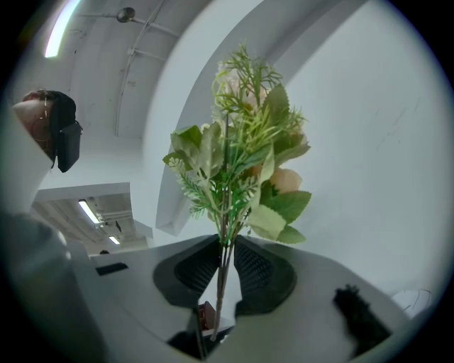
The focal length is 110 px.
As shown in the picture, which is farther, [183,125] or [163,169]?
[163,169]

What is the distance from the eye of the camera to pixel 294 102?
0.215 meters

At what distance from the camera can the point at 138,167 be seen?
122.4 cm

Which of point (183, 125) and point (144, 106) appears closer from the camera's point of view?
point (183, 125)

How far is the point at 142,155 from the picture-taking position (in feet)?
4.027

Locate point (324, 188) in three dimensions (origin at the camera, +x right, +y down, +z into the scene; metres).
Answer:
(0.218, 0.017, 0.191)

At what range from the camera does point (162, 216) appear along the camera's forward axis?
2.464 ft

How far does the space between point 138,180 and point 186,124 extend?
45.20 inches

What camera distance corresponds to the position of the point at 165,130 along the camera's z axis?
0.417 meters

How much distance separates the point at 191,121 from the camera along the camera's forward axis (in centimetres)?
33.7

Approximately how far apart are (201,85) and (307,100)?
29.8 cm

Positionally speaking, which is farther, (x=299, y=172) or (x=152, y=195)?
(x=152, y=195)

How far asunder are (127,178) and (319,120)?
1701 mm

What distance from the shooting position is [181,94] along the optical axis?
0.306 metres

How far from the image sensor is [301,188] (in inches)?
8.95

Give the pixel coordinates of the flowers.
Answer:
[237,170]

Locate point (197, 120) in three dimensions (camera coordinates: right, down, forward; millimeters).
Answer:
(-109, -220, 344)

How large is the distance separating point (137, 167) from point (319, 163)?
1791 mm
